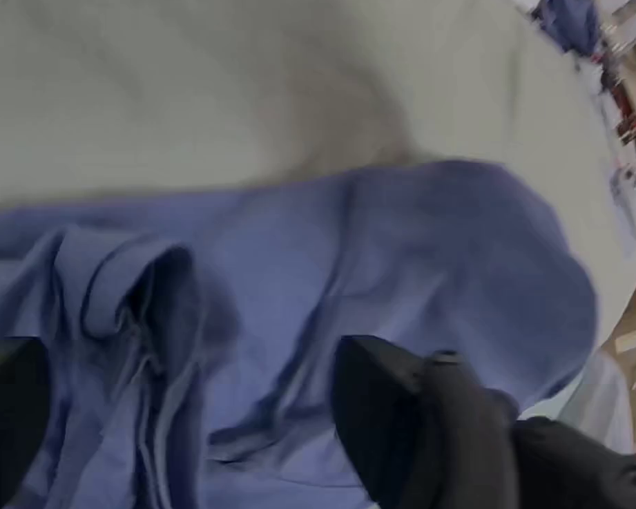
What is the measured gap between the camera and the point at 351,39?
0.799ft

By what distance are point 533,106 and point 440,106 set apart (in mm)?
197

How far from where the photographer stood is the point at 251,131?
0.606 feet

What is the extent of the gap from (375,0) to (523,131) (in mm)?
196

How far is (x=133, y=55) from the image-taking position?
156mm

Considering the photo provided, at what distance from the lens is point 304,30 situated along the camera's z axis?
0.725 ft

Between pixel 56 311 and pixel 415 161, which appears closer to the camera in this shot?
pixel 56 311

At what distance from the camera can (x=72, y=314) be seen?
0.119 meters

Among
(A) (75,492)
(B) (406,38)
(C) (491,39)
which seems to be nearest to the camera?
(A) (75,492)

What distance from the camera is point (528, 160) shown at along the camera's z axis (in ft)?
1.132

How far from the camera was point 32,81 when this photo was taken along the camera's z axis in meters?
0.127

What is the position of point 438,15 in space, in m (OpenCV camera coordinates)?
(0.132, -0.216, 0.327)

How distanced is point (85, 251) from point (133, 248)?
1.7cm

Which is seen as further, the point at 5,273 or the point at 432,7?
the point at 432,7

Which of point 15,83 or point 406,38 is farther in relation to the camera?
point 406,38

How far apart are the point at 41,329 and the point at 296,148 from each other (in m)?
0.146

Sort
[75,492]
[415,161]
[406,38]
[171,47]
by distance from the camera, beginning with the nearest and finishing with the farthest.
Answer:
[75,492] < [171,47] < [415,161] < [406,38]

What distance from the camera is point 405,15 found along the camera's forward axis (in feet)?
0.960

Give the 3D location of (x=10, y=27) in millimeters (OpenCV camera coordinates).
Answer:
(-142, -105, 121)

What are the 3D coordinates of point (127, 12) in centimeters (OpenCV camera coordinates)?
(-9.4, -12.5, 15.7)

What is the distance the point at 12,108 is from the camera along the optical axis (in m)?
0.121

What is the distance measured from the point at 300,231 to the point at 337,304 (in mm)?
35

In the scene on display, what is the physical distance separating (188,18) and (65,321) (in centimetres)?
16.7
